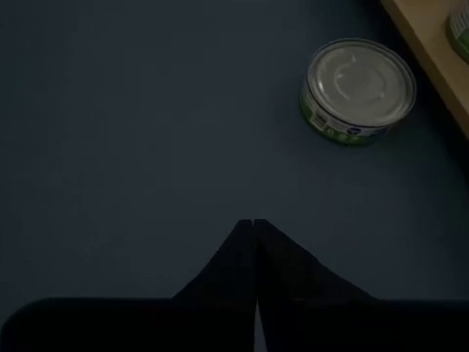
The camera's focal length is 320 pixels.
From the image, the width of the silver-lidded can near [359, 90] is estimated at 3.3 inches.
